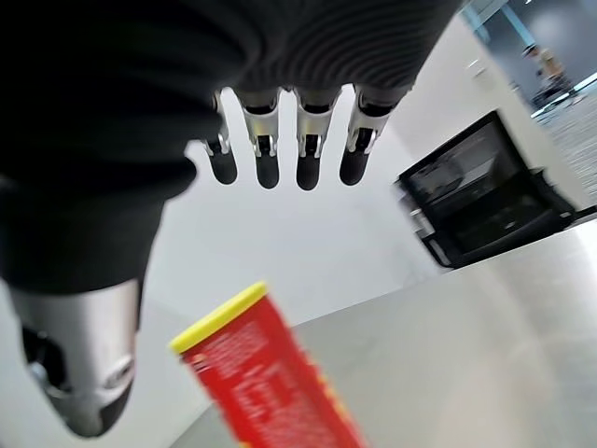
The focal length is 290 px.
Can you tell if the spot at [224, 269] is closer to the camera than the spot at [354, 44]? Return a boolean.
false
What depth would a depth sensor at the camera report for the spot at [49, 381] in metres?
In this image, the depth of the spot at [49, 381] is roughly 0.061m.
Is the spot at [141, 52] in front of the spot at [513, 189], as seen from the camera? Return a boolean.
true
